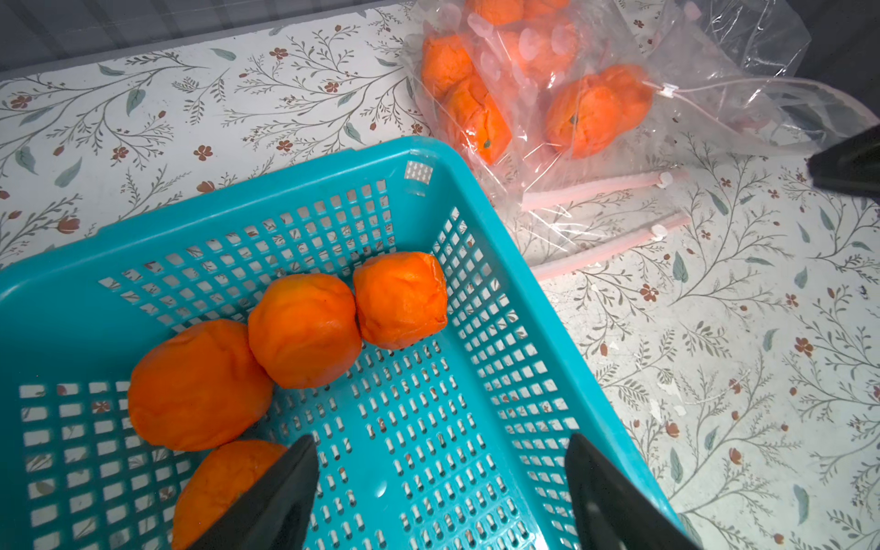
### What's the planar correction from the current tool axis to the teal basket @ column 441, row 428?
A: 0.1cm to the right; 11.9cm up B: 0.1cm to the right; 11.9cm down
B

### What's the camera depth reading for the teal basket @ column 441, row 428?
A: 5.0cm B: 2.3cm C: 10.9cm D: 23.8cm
D

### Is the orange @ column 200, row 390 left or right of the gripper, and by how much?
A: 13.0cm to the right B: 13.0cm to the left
B

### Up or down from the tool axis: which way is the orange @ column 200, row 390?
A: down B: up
A

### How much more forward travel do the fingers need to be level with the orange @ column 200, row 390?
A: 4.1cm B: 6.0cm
B

